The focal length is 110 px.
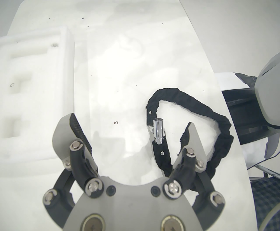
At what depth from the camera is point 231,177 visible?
0.22 m

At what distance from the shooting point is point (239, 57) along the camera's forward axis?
3.769 ft

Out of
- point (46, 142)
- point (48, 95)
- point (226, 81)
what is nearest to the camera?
point (46, 142)

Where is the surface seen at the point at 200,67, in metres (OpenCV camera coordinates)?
(0.191, -0.142, 0.289)

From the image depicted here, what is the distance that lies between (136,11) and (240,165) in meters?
0.54

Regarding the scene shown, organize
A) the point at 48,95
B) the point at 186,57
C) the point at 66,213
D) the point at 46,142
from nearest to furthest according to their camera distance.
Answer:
the point at 66,213 < the point at 46,142 < the point at 48,95 < the point at 186,57

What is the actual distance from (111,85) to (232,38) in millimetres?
1887

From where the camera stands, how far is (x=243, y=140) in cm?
51.2

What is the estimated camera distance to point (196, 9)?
130.0 centimetres

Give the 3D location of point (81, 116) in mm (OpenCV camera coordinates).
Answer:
(-114, -3, 225)

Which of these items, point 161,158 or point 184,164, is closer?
point 184,164

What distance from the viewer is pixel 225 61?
3.622ft

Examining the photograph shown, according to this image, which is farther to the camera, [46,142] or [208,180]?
[46,142]

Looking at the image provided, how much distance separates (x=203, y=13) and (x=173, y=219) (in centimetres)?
214.4

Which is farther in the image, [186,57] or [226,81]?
[226,81]

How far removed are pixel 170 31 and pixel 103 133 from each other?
36.1 centimetres

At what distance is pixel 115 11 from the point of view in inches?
12.60

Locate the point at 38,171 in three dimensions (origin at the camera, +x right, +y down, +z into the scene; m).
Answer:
(-0.179, 0.100, 0.184)

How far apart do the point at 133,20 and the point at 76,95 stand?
0.30 metres

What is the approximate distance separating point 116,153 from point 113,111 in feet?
0.29

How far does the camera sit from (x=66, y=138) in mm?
81

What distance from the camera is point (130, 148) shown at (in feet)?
0.71

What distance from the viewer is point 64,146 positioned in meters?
0.08
